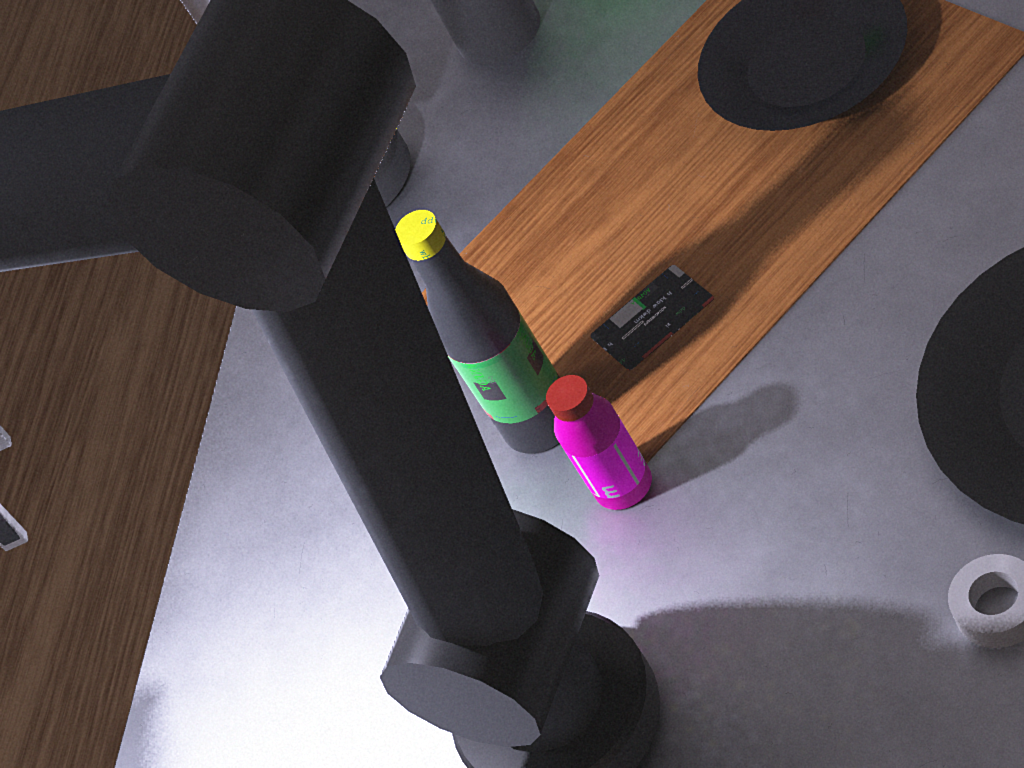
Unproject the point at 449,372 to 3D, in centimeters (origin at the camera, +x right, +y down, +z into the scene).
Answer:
(-3.3, -0.6, 122.0)

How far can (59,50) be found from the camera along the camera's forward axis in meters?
3.455

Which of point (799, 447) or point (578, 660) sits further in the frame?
point (799, 447)

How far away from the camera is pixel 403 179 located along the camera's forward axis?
191.9 centimetres

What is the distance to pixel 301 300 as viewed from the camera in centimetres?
106.0

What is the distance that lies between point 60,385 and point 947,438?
171.3 centimetres

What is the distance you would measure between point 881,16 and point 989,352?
0.350 m

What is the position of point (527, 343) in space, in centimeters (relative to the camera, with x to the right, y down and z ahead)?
(1.1, -2.9, 162.9)

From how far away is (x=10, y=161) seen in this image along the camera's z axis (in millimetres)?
1125

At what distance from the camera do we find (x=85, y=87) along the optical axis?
11.076 ft

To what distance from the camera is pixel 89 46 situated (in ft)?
11.261

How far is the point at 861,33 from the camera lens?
181.8 centimetres

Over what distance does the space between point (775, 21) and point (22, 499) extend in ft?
4.649

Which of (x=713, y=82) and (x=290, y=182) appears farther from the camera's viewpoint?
(x=713, y=82)

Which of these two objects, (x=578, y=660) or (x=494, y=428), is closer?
(x=578, y=660)

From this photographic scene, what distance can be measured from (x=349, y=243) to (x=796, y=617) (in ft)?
1.849

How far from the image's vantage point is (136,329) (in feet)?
9.914
